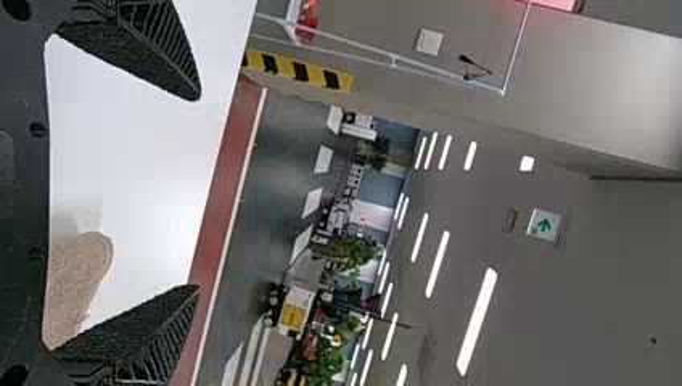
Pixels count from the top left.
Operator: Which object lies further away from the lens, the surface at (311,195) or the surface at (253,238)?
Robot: surface at (311,195)
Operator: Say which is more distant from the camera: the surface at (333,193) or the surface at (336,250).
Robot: surface at (333,193)
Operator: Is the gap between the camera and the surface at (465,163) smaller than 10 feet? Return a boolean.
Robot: false
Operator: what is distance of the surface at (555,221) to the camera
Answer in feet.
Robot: 9.1
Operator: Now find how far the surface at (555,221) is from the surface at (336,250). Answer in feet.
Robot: 21.6
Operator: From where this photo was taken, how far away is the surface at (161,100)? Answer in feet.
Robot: 1.3
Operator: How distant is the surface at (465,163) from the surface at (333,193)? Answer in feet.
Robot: 16.9
